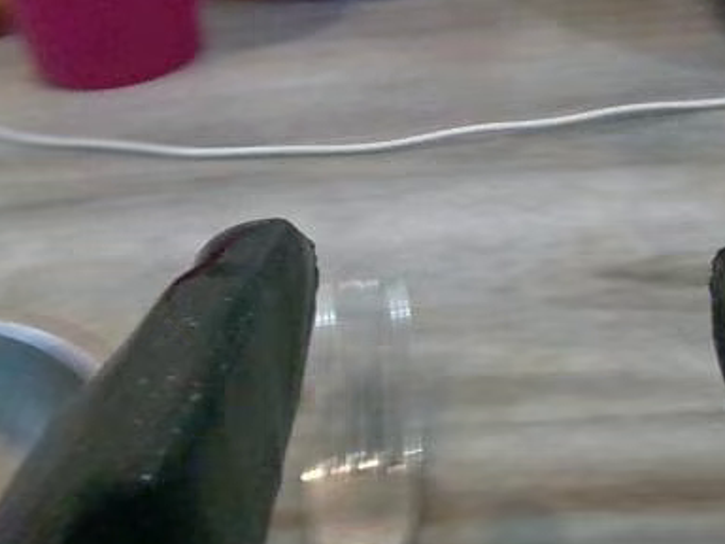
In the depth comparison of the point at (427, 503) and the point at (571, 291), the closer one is the point at (427, 503).
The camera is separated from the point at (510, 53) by 354 millimetres.
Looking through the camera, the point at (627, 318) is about 204 millimetres away.
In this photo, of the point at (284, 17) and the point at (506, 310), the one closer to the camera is the point at (506, 310).
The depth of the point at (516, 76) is 332 millimetres.
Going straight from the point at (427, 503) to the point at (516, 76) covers 221 millimetres.
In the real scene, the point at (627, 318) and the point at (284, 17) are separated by 291 millimetres, point to point.
